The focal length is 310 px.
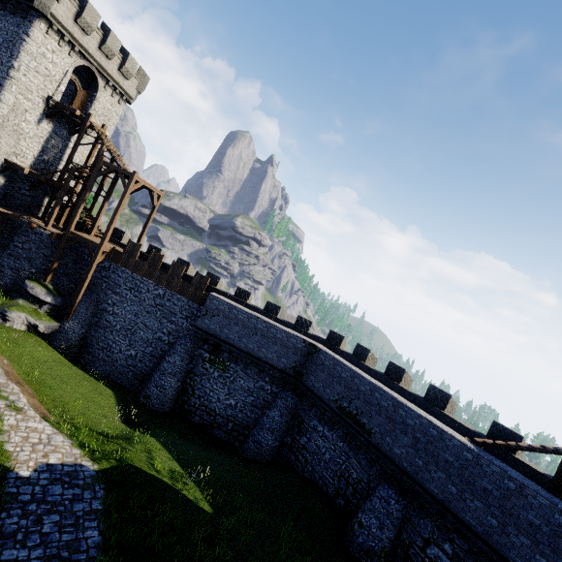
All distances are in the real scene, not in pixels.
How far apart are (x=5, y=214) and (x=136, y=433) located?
2021 cm

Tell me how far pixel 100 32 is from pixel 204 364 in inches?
1127

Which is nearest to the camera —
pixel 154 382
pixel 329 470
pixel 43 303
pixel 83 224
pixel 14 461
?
pixel 14 461

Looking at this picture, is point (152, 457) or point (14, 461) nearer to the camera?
point (14, 461)

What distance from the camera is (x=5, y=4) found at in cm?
2243

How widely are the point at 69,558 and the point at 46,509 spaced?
1.83 m

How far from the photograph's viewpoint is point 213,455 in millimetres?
18293

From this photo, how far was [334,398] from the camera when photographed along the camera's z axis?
18.2m

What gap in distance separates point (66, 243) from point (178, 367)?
12.7 metres

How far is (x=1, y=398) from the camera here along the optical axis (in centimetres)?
1310

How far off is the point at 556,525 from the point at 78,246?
101 feet

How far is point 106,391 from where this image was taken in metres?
20.5

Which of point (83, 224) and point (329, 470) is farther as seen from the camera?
point (83, 224)

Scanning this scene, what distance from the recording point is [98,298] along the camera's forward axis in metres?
23.9

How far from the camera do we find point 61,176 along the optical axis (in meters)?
26.1

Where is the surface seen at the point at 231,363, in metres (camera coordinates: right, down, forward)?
(-3.53, 5.97, 22.14)

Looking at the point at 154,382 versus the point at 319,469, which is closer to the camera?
the point at 319,469

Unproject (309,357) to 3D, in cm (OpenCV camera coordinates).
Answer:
(195, 515, 2076)

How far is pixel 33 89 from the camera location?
77.7 ft

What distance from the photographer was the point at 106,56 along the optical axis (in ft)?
89.4

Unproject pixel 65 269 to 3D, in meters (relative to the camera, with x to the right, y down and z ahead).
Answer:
(-16.59, -0.81, 23.99)

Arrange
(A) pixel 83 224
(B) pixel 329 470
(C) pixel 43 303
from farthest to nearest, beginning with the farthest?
(A) pixel 83 224, (C) pixel 43 303, (B) pixel 329 470

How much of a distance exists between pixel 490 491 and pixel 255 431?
1310 centimetres
